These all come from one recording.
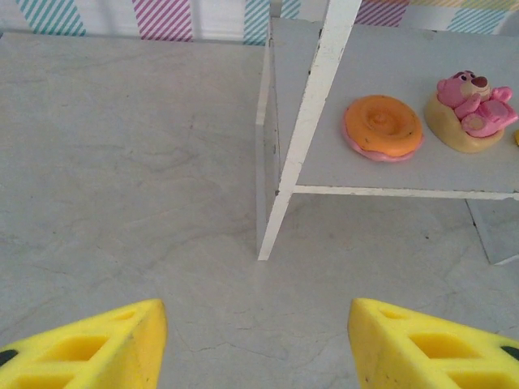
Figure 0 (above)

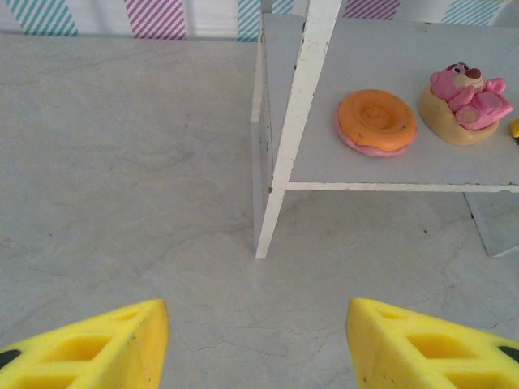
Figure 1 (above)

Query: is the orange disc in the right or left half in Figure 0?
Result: Right
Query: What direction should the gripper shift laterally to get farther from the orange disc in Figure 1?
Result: Left
